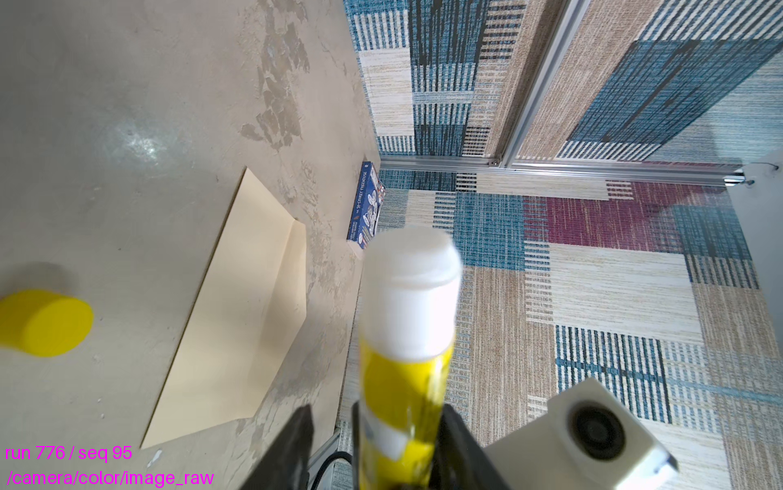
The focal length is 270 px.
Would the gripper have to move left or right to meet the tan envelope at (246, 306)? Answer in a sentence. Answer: To center on the tan envelope at (246, 306), the arm must translate left.
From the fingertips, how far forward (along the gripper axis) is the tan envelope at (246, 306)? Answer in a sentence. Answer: The fingertips would come level with the tan envelope at (246, 306) after a forward move of 16.7 centimetres.
